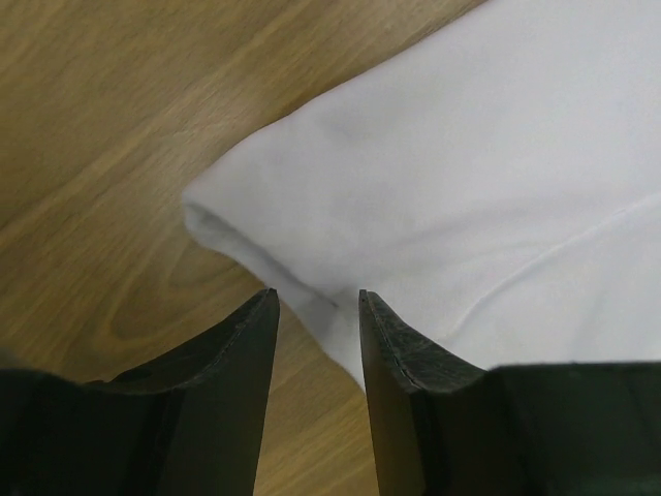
**Question:** Is the surface at (632,48) more than 30 centimeters from where the picture was taken?
**Answer:** Nope

**Question:** Quick one: depth of the surface at (29,264)?
**Answer:** 15.2 centimeters

**Question:** What's the straight distance from the surface at (632,48) over to the surface at (546,256)?
**Answer:** 8.1 centimeters

**Question:** I need to know which of the surface at (396,373) and the surface at (546,256) is farther from the camera.
**Answer:** The surface at (546,256)

**Question:** What's the camera depth reading for the surface at (610,257)?
**Answer:** 17.3 centimeters

